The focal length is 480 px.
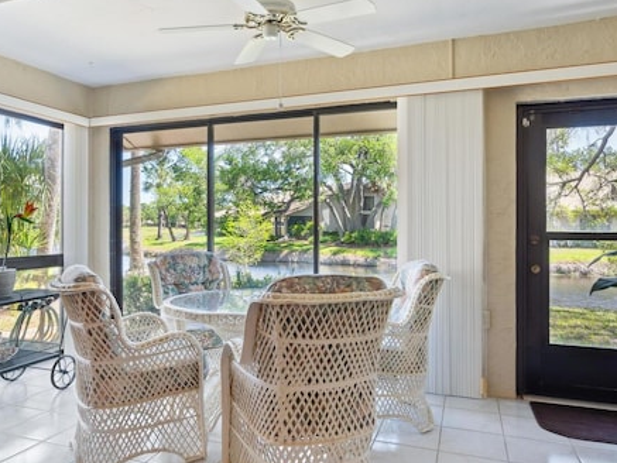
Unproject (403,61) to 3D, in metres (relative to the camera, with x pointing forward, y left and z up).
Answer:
(3.67, -0.71, 1.28)

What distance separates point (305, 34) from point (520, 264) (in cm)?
220

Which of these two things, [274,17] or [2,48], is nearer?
[274,17]

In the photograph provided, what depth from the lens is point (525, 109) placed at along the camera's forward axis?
3.54 m

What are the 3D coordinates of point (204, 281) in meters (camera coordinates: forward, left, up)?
(3.75, 0.82, -0.39)

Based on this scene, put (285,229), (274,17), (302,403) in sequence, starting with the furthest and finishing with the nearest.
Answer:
(285,229) > (274,17) > (302,403)

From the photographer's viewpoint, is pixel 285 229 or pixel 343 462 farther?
pixel 285 229

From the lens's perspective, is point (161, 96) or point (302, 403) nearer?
point (302, 403)

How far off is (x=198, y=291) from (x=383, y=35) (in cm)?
229

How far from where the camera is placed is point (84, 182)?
4.54 meters

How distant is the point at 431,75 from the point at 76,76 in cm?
310

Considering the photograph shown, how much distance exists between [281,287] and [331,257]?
6.82ft

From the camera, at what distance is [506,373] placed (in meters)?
3.53

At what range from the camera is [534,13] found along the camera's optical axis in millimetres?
3128

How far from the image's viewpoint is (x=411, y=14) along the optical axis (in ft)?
10.2

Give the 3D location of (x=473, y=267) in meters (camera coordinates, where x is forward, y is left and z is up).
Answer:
(3.46, -1.16, -0.25)

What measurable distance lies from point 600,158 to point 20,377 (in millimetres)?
4572

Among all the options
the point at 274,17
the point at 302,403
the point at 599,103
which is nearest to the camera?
the point at 302,403

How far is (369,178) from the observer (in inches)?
154

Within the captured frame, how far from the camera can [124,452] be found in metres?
2.29

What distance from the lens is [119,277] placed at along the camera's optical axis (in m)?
4.66

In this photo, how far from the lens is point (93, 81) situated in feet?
14.6

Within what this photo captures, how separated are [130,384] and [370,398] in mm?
1128
